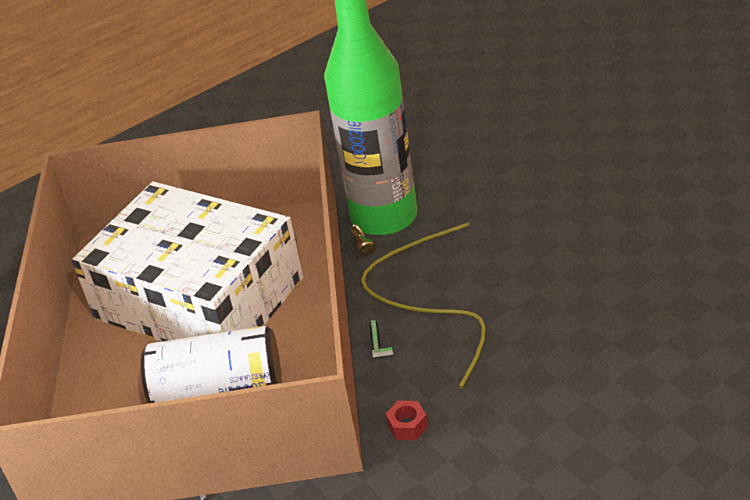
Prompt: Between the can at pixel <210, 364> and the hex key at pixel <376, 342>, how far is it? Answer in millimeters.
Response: 169

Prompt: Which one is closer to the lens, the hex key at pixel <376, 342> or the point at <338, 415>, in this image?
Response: point at <338, 415>

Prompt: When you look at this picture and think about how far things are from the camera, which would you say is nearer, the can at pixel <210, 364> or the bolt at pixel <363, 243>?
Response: can

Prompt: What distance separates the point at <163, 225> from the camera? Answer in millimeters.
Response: 1199

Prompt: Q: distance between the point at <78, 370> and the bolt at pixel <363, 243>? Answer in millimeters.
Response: 320

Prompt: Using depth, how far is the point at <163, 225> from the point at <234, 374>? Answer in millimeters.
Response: 208

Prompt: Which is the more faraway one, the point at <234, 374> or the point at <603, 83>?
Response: point at <603, 83>

